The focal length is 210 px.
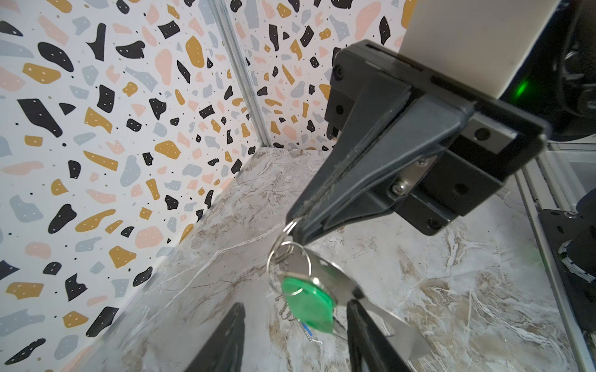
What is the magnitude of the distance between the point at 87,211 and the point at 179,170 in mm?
203

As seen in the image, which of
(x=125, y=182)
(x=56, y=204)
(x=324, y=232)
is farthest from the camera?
(x=125, y=182)

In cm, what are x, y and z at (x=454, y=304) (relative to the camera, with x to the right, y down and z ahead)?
(25.4, 15.9, 32.6)

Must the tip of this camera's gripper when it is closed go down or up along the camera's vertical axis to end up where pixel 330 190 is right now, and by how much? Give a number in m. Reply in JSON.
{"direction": "up", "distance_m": 0.053}

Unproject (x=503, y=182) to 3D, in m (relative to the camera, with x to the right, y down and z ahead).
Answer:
(0.094, -0.006, 0.093)

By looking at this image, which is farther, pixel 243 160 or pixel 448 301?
pixel 243 160

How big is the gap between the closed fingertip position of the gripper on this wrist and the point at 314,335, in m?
0.297

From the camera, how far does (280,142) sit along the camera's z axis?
839 millimetres

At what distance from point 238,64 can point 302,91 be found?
0.222 m

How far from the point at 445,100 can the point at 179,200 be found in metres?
0.612

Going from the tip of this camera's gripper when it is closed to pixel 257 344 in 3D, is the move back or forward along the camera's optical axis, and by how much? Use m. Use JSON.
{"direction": "forward", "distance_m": 0.257}

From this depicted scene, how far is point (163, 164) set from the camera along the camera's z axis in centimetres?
51.8

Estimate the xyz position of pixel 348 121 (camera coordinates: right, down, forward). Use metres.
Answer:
(0.024, -0.031, 0.092)

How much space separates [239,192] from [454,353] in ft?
1.873

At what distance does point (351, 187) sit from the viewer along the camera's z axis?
8.1 cm

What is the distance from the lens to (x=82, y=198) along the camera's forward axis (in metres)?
0.394

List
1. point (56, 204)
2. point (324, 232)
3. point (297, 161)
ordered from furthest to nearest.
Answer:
point (297, 161)
point (56, 204)
point (324, 232)

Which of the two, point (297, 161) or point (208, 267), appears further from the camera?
point (297, 161)

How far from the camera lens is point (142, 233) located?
1.623 feet

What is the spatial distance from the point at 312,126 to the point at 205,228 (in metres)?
0.465

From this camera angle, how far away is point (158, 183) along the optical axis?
51.4 centimetres

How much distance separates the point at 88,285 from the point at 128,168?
23.2 centimetres

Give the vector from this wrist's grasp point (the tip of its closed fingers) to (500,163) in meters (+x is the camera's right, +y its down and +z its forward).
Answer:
(0.097, -0.065, 0.002)

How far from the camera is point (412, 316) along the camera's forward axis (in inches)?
12.92

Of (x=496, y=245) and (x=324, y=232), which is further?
(x=496, y=245)

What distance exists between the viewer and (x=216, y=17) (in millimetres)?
592

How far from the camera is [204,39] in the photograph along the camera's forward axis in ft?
1.879
